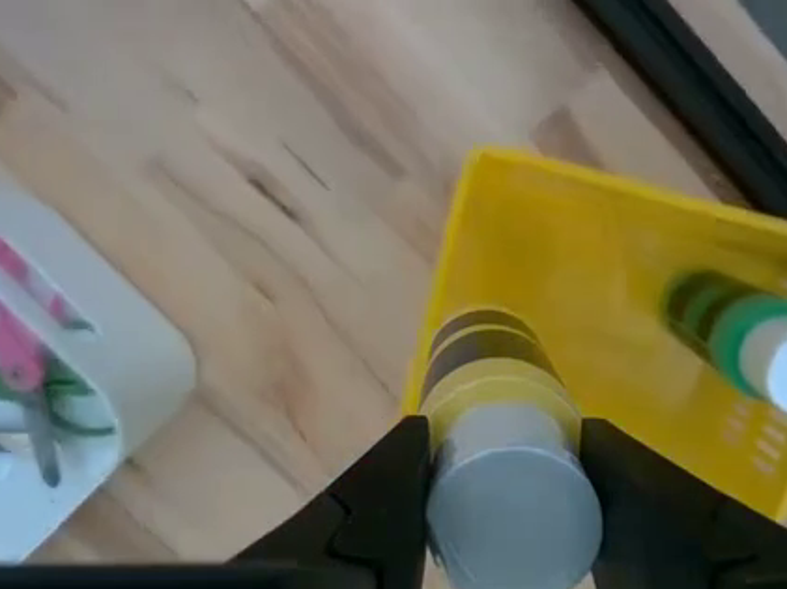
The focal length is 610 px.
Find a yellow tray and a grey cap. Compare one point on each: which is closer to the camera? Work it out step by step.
Yellow tray: at (569, 240), depth ≈ 26.6 cm
Grey cap: at (515, 505), depth ≈ 8.6 cm
Comparison: 8.6 < 26.6
Closer: grey cap
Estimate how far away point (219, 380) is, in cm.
29.6
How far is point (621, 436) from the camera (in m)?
0.10
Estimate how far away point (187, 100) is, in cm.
26.5
